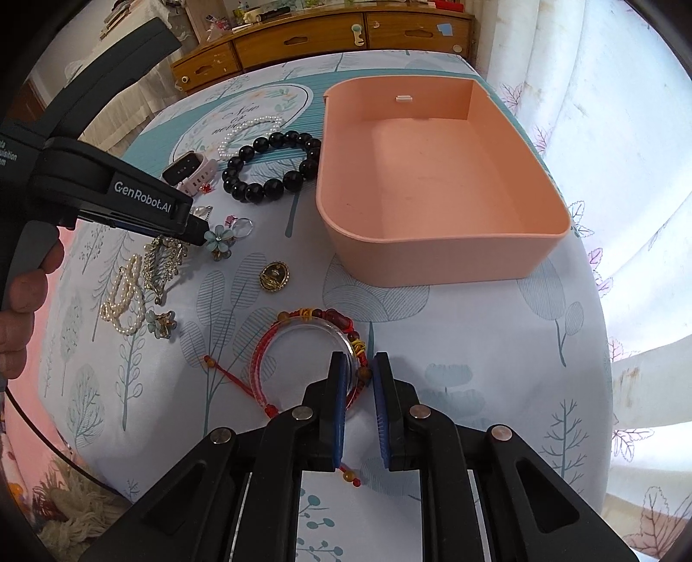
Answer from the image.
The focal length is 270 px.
**Question:** Which has the larger distance to the camera, point (477,327) or point (183,118)?
**Answer:** point (183,118)

**Question:** How far into the scene is point (358,449), counting from the camera? Give it in centimeters. Just the number.
**Answer:** 11.6

**Question:** the camera and point (534,411) less than 26 centimetres apart? True or false?
**Answer:** true

**Question:** how much behind point (421,387) is point (475,124)
Give it in centimeters. Just the number.
**Answer:** 6.1

**Question:** Tell me if point (152,394) is beyond 8 centimetres from the camera. True or false?
**Answer:** true

